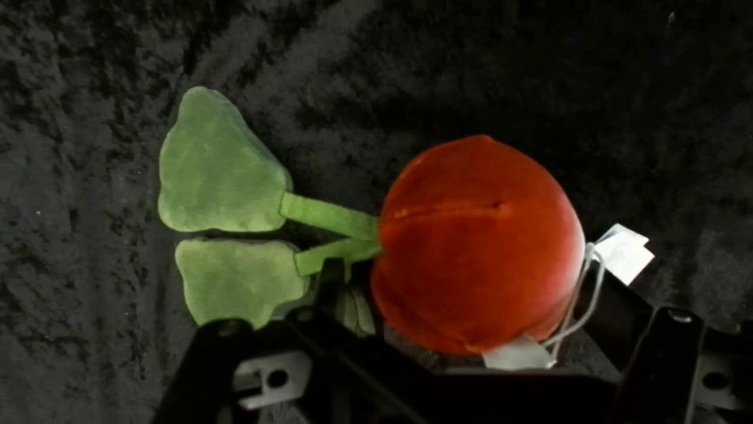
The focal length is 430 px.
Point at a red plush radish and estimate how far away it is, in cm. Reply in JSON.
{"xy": [476, 235], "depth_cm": 13.5}
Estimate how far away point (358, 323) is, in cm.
18.3
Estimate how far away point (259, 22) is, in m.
0.196
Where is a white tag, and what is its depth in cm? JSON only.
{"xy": [625, 254], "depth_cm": 18.8}
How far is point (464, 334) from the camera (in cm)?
13.9
